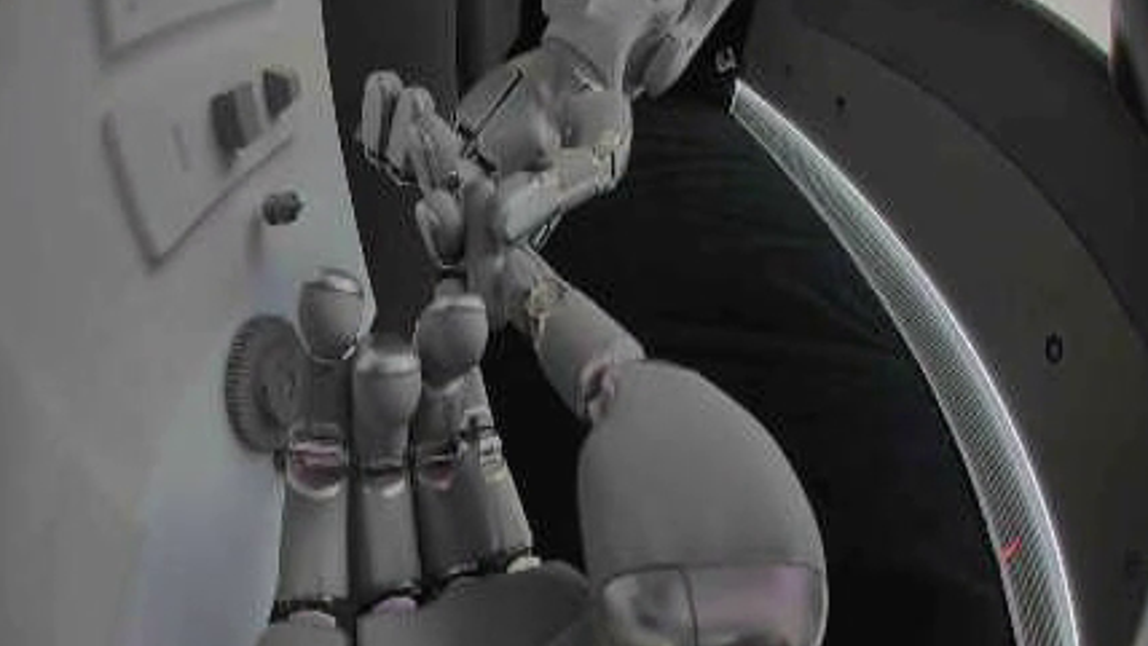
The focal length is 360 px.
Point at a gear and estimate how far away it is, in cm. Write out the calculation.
Location: (266, 379)
Edge pixels: (266, 317), (266, 451)
Size in pixels = 451 − 317 = 134 px
True size ≈ 6.0 cm
Depth = focal length × true size ÷ size in pixels = 360 × 6.0 ÷ 134 = 16.1 cm
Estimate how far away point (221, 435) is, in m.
0.138
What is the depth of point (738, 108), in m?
2.125
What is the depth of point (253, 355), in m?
0.151
